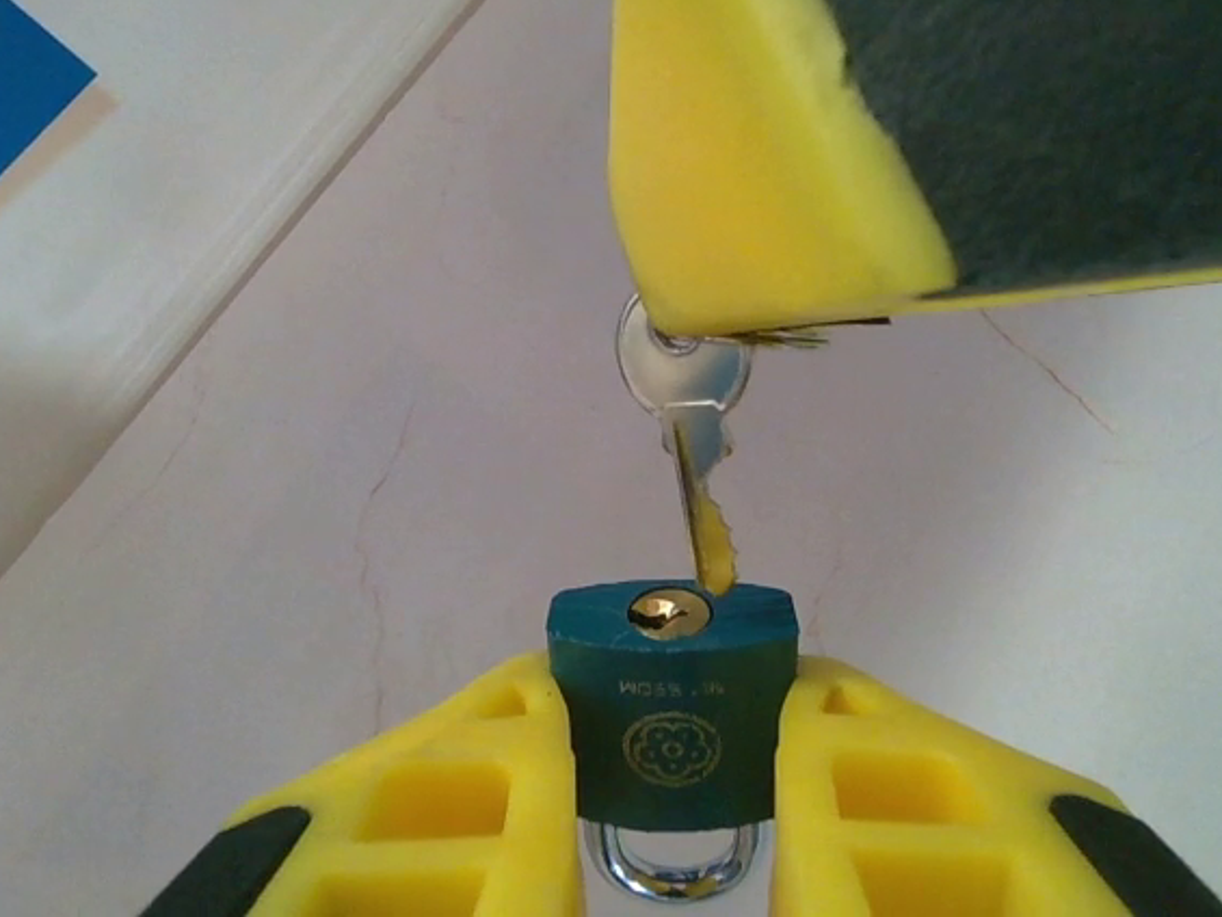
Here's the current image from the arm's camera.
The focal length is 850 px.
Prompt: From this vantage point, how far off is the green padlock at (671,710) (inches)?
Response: 3.2 inches from the camera.

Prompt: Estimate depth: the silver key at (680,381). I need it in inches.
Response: 3.3 inches.

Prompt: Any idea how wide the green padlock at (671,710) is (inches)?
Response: roughly 0.8 inches

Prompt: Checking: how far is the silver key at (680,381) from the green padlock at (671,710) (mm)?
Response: 32 millimetres

